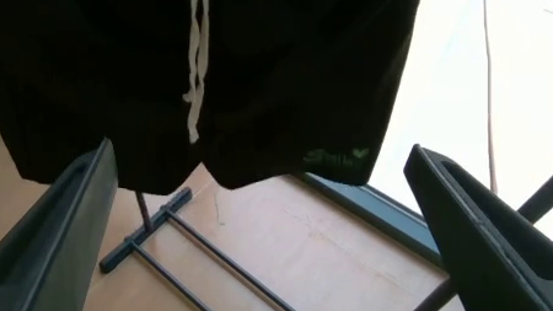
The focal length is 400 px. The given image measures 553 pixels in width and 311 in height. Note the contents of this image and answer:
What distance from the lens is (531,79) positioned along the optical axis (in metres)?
1.12

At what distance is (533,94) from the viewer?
3.721ft

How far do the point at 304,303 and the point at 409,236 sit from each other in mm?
411

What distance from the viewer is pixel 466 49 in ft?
3.82

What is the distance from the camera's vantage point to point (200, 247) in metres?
1.28

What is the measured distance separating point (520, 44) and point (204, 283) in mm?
1081

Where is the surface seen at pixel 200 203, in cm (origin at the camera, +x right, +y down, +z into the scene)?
(-27.0, 17.1, 139.5)

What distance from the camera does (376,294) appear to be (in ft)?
4.08

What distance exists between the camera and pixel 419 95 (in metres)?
1.33

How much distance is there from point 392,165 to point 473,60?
1.548 ft

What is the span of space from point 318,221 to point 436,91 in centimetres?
55.5

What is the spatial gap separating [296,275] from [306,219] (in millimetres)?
215

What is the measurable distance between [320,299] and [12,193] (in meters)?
1.14

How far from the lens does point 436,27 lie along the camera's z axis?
1179 mm

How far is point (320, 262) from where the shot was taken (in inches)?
50.97

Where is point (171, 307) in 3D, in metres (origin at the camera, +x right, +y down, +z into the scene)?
(-0.316, 0.460, 1.151)

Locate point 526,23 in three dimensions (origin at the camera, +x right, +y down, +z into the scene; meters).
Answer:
(0.605, -0.319, 1.053)

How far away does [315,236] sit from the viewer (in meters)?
1.35
